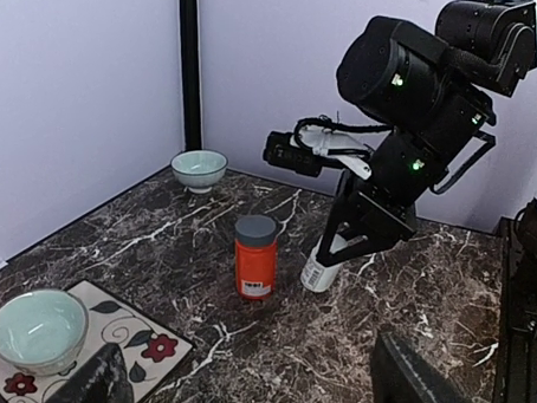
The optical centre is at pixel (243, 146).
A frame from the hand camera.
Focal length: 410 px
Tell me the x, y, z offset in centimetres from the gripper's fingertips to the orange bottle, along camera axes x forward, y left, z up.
(40.0, -1.2, -4.9)

